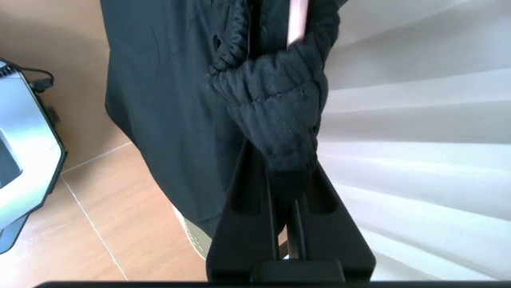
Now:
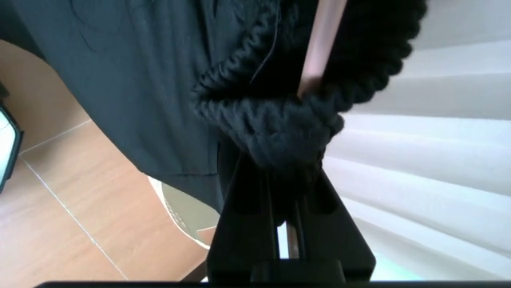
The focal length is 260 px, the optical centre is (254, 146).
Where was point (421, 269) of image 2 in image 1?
out of view
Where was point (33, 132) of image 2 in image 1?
[75, 153]
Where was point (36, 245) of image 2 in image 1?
[64, 260]
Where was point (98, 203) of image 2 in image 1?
[123, 224]
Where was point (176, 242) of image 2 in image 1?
[193, 270]
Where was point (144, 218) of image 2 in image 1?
[164, 242]
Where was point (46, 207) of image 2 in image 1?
[77, 224]
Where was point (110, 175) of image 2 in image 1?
[136, 197]
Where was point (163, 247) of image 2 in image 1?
[180, 274]
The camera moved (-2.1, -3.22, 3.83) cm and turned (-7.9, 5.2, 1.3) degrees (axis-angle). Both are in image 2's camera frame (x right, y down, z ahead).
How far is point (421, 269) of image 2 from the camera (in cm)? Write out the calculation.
In image 1: out of view, so can't triangulate
Depth ≈ 83.3 cm
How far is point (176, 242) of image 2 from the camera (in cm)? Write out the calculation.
In image 1: (193, 270)
Lens distortion: small
With the camera's turn undone = (193, 270) rotated by (7.9, -5.2, -1.3) degrees = (174, 232)
Parallax in y = 232 − 242 = -10 px
Pixels from centre = 232 − 146 = 86 px
Depth = (focal length × move down − pixels from centre × move ahead) ÷ parallax = (260 × (-3.22) − 86 × 3.83) ÷ (-10) = (-837.2 − 329.38) ÷ (-10) = -1166.58 ÷ (-10) = 116.7 cm
